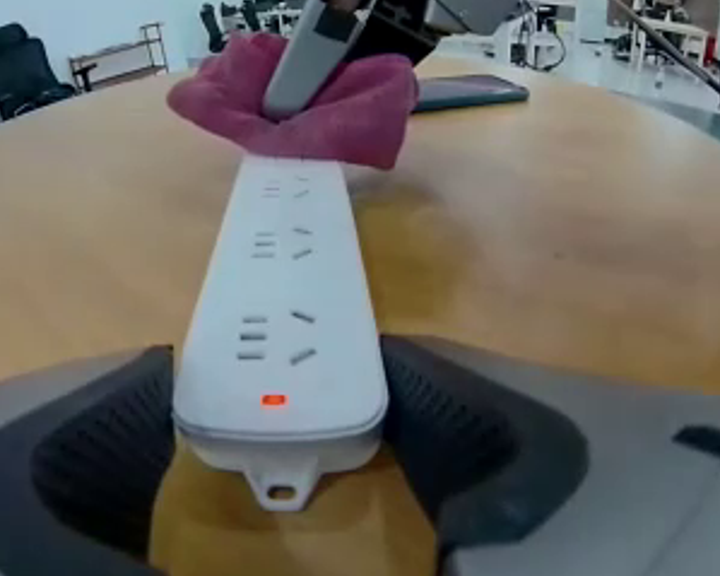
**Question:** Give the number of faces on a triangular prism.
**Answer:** Five

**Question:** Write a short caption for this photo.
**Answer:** Robot grippers handling a power strip and cloth

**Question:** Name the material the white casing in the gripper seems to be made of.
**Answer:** Hard plastic

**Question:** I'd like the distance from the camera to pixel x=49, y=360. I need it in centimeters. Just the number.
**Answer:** 12.5

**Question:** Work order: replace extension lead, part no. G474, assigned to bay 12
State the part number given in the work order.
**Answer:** G474

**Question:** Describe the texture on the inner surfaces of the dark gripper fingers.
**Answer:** The dark finger pads are covered with rows of small ridges or bumps.

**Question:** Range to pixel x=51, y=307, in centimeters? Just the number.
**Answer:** 14.5

